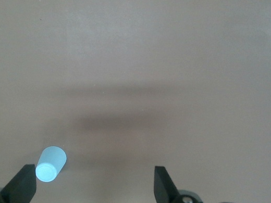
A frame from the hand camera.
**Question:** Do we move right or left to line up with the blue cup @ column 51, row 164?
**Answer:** left

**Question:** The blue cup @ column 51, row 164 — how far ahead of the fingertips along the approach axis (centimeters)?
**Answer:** 33.8cm

